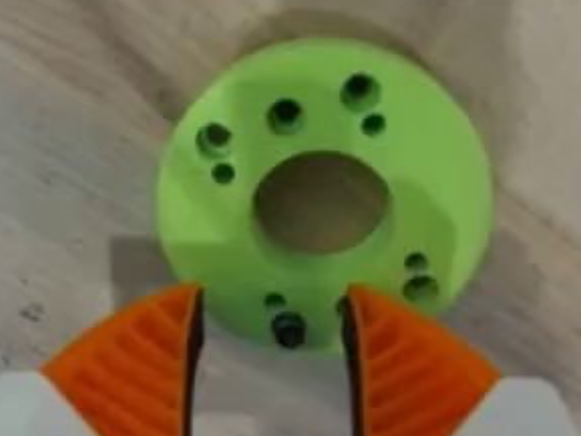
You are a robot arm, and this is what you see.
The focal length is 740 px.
**Find the green disc. Give the pixel, then the depth in mm. Answer absent if you can't see it.**
x=320, y=191, 199mm

